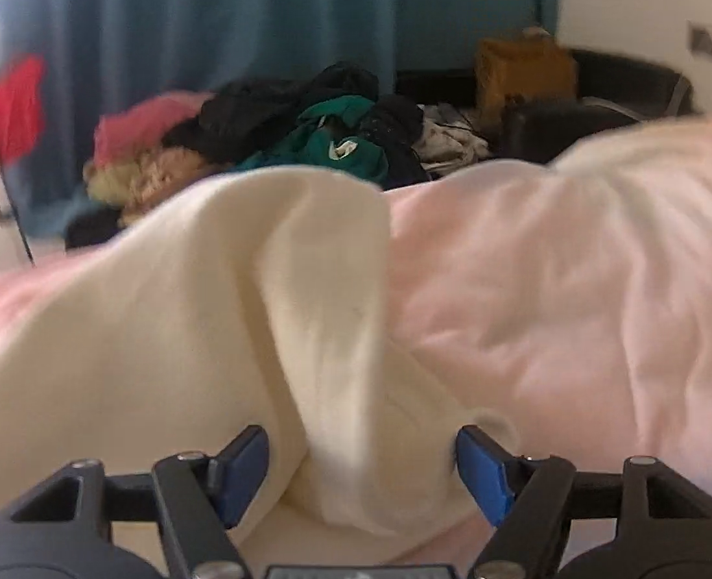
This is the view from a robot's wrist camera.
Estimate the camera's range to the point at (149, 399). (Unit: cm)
roughly 14.3 cm
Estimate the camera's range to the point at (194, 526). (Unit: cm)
roughly 6.7 cm
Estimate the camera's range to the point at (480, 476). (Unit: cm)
roughly 11.1 cm
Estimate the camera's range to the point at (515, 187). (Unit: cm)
roughly 36.0 cm
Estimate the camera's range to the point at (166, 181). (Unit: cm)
roughly 86.9 cm
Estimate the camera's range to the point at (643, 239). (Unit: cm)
roughly 33.0 cm
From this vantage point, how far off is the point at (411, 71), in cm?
roughly 137.9 cm
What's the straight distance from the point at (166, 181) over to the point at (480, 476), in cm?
roughly 89.3 cm
